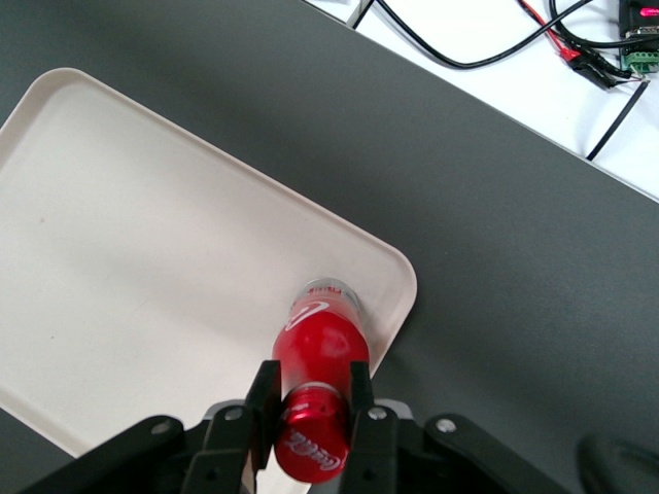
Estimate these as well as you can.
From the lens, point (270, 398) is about 5.1 inches away.
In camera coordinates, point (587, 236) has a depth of 12.7 inches.
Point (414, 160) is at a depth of 13.2 inches.
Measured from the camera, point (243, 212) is 13.1 inches away.
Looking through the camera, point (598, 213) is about 12.8 inches away.
